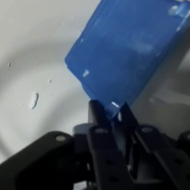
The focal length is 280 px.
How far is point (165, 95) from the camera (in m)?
0.223
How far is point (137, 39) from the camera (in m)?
0.158
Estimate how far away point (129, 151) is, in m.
0.136
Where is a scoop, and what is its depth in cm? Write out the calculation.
Location: (124, 43)
Endpoints: (93, 11), (163, 62)
Apparent size = √((163 − 93)² + (62 − 11)²) = 87 px
Physical size ≈ 5.1 cm
Depth = focal length × physical size ÷ apparent size = 280 × 5.1 ÷ 87 = 16.4 cm
